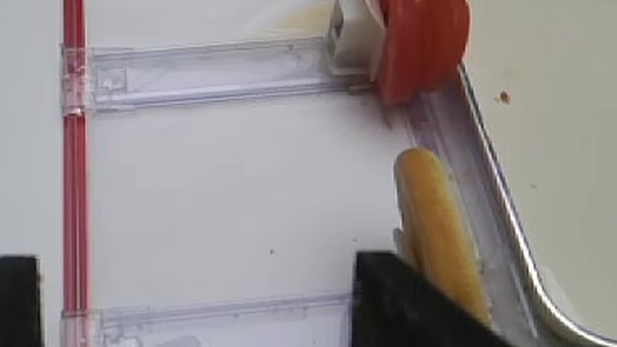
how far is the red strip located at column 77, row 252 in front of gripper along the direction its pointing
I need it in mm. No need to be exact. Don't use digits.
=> Two hundred ten millimetres.
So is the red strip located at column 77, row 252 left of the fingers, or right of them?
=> Left.
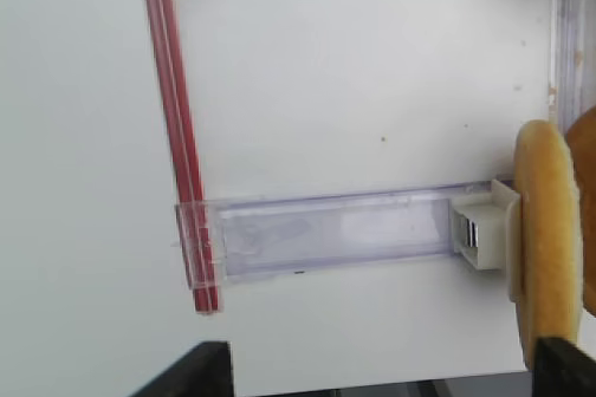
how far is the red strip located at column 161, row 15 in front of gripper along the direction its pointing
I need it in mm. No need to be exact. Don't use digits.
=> One hundred forty-seven millimetres.
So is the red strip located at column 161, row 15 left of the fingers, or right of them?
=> Left.
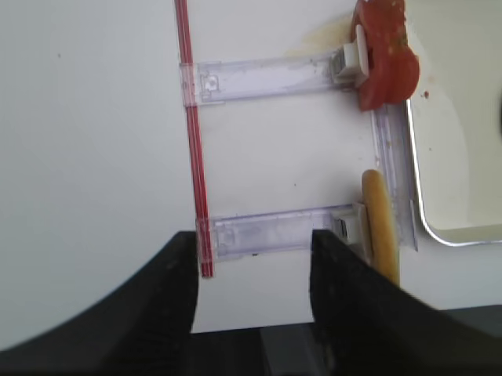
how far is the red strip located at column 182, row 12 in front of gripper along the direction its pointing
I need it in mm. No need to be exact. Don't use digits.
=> Two hundred seventy-one millimetres.
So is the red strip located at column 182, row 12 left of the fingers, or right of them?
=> Left.
